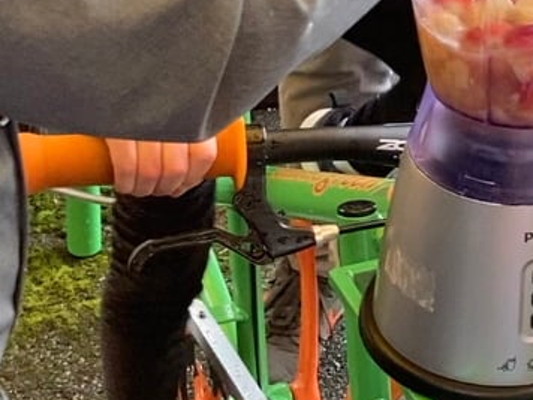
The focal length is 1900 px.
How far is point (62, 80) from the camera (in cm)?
86.7
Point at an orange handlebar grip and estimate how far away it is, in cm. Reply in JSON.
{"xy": [98, 161], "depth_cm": 110.5}
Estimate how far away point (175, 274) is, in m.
1.47
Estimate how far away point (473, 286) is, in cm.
105.5
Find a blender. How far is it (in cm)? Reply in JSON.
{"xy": [521, 119], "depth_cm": 105.6}
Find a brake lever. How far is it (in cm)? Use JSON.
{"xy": [247, 244], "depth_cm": 122.3}
